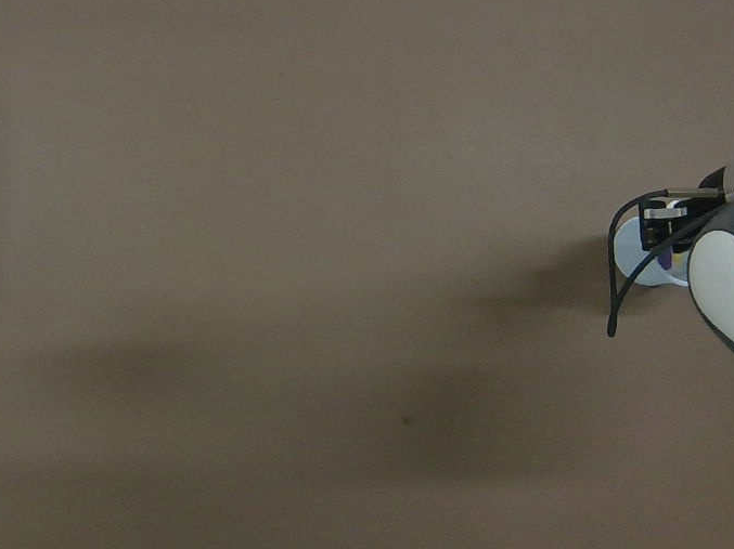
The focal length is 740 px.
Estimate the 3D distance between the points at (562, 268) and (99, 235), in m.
0.549
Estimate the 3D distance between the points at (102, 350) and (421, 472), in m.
0.390
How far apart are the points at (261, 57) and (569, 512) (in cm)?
63.8
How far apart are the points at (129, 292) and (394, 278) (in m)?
0.310
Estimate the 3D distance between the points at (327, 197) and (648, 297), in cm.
39.3
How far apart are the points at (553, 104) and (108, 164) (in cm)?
54.1
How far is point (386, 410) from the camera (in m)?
0.852
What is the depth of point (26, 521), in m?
0.825
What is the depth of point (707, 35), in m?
0.926
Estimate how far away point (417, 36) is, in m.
0.921
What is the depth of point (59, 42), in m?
0.908
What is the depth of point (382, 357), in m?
0.859
